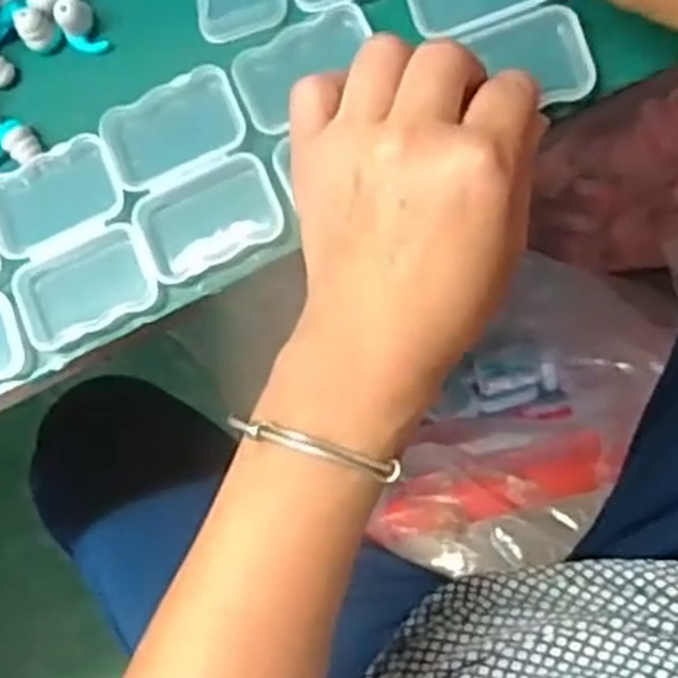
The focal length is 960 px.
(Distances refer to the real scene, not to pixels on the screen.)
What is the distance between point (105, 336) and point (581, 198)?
0.692 metres

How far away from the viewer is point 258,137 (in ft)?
1.227

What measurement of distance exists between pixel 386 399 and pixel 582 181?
0.710 metres

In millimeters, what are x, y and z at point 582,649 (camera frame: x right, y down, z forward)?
(98, 125, 389)

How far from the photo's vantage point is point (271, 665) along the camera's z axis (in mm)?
306

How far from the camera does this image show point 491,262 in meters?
0.301

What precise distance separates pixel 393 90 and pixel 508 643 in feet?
0.775

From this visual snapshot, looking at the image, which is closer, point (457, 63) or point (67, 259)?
point (457, 63)

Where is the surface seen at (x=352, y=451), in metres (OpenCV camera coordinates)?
(0.004, 0.036, 0.306)

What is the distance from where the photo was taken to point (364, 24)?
37.3 centimetres

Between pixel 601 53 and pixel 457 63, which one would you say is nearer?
pixel 457 63

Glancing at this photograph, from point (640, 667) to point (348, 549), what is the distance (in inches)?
5.48

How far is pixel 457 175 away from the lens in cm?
29.4

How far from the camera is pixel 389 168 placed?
0.300 m

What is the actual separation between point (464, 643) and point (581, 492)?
0.624 feet

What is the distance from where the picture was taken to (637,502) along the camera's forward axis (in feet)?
1.714

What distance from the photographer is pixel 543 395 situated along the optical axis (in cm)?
88.3

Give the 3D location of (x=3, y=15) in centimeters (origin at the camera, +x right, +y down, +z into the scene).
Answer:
(-14.0, -13.5, 39.2)

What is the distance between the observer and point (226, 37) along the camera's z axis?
0.381m

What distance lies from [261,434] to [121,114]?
0.494 feet
